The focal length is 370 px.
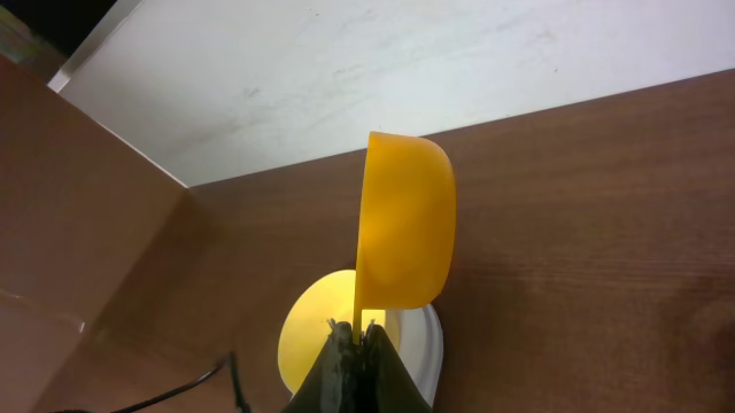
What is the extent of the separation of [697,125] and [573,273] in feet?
0.618

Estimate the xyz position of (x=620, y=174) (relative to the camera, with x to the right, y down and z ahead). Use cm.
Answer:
(25.2, -3.0, 36.3)

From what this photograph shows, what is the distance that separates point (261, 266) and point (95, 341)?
478 millimetres

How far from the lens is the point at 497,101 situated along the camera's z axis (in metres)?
0.486

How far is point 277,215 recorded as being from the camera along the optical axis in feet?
2.247

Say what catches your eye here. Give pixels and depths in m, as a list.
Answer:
- scoop (404, 224): 0.101 m
- white wall (345, 69): 0.527 m
- bowl (311, 327): 0.382 m

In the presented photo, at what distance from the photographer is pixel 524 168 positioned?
43.3 cm

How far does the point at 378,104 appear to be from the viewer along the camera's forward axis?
0.561m

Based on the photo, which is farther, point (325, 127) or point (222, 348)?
point (325, 127)

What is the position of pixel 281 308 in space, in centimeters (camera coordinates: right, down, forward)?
(-11.5, 14.3, 52.0)

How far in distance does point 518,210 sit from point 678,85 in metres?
0.209

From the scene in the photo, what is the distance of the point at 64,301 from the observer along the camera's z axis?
0.814m

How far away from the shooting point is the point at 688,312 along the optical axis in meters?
0.269

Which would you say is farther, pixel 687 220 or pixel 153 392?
pixel 153 392

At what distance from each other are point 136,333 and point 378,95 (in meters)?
0.632

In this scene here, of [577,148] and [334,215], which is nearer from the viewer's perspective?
[577,148]

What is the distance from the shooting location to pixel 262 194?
767 millimetres

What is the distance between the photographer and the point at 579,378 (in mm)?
281
